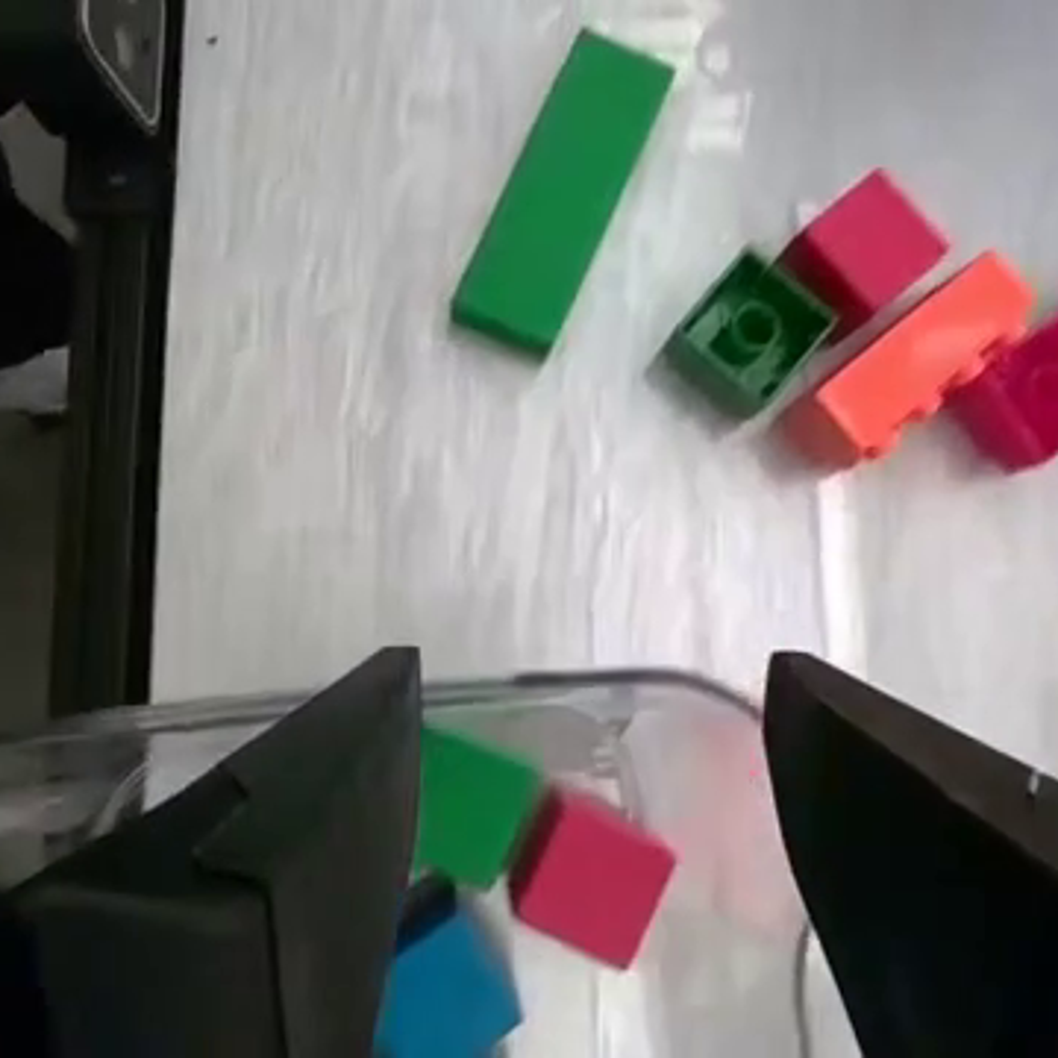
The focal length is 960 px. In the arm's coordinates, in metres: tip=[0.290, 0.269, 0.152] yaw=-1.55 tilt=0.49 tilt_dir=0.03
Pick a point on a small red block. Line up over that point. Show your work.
Small red block: pixel (589, 877)
Where the gripper would land: (555, 670)
Offset right in the image ≈ 0.007 m
Offset up in the image ≈ -0.049 m
Image right, in the arm's axes = (cos(yaw), sin(yaw)) = (cos(-1.55), sin(-1.55)) = (0.021, -1.000)
Image up, in the arm's axes = (-sin(yaw), cos(yaw)) = (1.000, 0.021)
Move = offset right · image right + offset up · image up = 0.007 · (0.021, -1.000) + (-0.049) · (1.000, 0.021) = (-0.049, -0.008) m
Target = tip + move = (0.290, 0.269) + (-0.049, -0.008) = (0.241, 0.261) m
Length of the move = √((-0.049)² + (-0.008)²) = 0.050 m
Lined up before moving (within 0.02 m)? 0.050 ≥ 0.02, so no
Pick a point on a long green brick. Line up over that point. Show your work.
Long green brick: pixel (536, 248)
Where the gripper would land: (555, 670)
Offset right in the image ≈ -0.005 m
Offset up in the image ≈ 0.113 m
Image right, in the arm's axes = (cos(yaw), sin(yaw)) = (cos(-1.55), sin(-1.55)) = (0.021, -1.000)
Image up, in the arm's axes = (-sin(yaw), cos(yaw)) = (1.000, 0.021)
Move = offset right · image right + offset up · image up = -0.005 · (0.021, -1.000) + 0.113 · (1.000, 0.021) = (0.113, 0.007) m
Target = tip + move = (0.290, 0.269) + (0.113, 0.007) = (0.403, 0.276) m
Length of the move = √(0.113² + 0.007²) = 0.113 m
Lined up before moving (within 0.02 m)? 0.113 ≥ 0.02, so no
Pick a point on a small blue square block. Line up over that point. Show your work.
Small blue square block: pixel (451, 1003)
Where the gripper would land: (555, 670)
Offset right in the image ≈ -0.025 m
Offset up in the image ≈ -0.076 m
Image right, in the arm's axes = (cos(yaw), sin(yaw)) = (cos(-1.55), sin(-1.55)) = (0.021, -1.000)
Image up, in the arm's axes = (-sin(yaw), cos(yaw)) = (1.000, 0.021)
Move = offset right · image right + offset up · image up = -0.025 · (0.021, -1.000) + (-0.076) · (1.000, 0.021) = (-0.077, 0.023) m
Target = tip + move = (0.290, 0.269) + (-0.077, 0.023) = (0.213, 0.292) m
Length of the move = √((-0.077)² + 0.023²) = 0.080 m
Lined up before moving (within 0.02 m)? 0.080 ≥ 0.02, so no
